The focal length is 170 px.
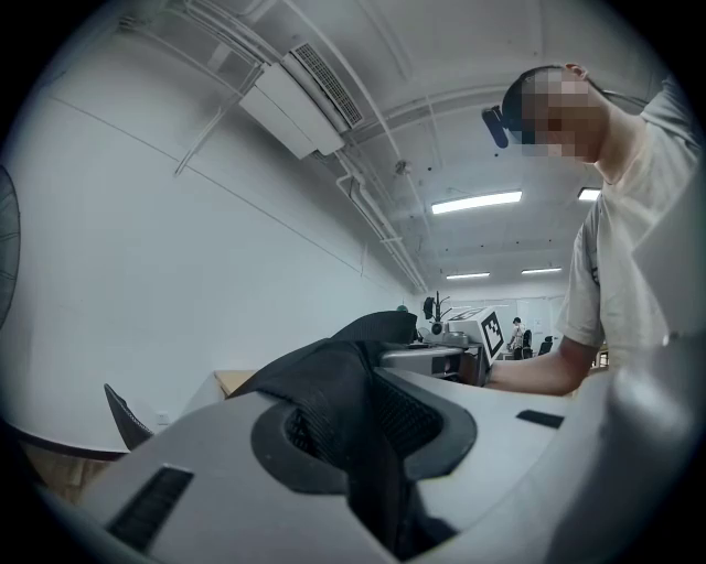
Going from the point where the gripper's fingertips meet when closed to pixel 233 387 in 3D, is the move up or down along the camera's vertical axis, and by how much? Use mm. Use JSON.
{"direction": "down", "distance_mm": 572}

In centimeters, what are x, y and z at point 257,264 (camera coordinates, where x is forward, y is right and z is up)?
(130.5, -84.1, 16.2)

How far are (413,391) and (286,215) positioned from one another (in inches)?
72.50

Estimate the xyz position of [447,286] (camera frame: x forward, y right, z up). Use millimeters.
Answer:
(5739, 3407, -121)

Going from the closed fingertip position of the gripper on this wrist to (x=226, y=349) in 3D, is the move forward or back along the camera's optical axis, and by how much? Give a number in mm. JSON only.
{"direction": "forward", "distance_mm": 914}

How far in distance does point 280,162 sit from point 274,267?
3.858 feet

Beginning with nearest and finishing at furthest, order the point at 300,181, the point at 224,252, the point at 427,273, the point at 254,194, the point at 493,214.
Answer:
the point at 224,252 < the point at 254,194 < the point at 300,181 < the point at 493,214 < the point at 427,273

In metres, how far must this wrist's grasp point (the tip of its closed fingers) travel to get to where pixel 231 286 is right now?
1.385

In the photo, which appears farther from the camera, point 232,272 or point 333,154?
point 333,154

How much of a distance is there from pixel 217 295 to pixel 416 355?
1.367 m

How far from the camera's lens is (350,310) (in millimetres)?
2443

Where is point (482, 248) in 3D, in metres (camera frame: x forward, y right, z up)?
(3.754, 3.372, 0.942)

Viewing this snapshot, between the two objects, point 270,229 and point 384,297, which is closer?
point 270,229

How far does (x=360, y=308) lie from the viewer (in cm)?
267.7

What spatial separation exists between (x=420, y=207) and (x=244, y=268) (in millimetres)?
2294

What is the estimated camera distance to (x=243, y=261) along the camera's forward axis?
47.16 inches

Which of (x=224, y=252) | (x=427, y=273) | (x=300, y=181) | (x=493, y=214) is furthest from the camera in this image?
(x=427, y=273)

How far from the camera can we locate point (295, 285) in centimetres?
163.9

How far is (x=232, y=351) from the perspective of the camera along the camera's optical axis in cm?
105.6

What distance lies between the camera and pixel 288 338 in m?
1.517

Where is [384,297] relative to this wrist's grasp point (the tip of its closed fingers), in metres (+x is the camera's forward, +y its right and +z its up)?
(3.426, 0.612, -0.255)

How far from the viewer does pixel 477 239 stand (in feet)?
11.426

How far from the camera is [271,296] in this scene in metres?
1.411

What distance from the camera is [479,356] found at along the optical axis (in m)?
0.165

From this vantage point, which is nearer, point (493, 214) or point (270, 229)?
point (270, 229)

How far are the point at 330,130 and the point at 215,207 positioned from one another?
47.02 inches

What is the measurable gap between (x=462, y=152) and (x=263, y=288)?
9.841 ft
